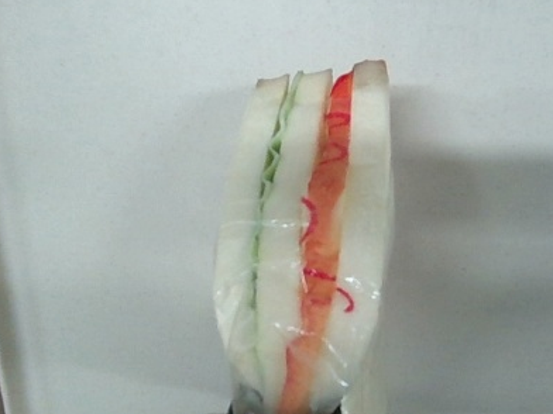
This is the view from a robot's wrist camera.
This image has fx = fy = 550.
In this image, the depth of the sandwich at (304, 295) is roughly 132 mm.
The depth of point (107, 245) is 271 mm.
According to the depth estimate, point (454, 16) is 215 mm from the camera.
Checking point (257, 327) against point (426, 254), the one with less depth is point (257, 327).
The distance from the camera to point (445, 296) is 245 mm.
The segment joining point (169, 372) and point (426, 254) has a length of 143 mm.
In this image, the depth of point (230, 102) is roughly 242 mm.
